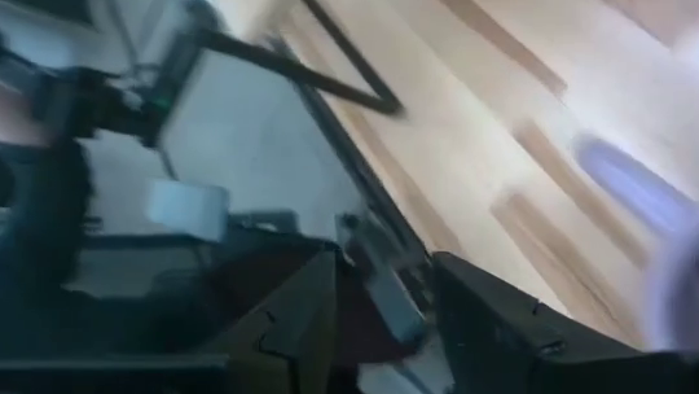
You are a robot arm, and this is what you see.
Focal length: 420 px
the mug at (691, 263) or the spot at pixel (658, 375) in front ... The spot at pixel (658, 375)
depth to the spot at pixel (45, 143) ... 52 cm
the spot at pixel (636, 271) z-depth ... 23 cm
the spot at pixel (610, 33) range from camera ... 24 cm
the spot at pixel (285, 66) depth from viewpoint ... 25 cm
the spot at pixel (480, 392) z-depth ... 8 cm
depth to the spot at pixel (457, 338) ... 9 cm
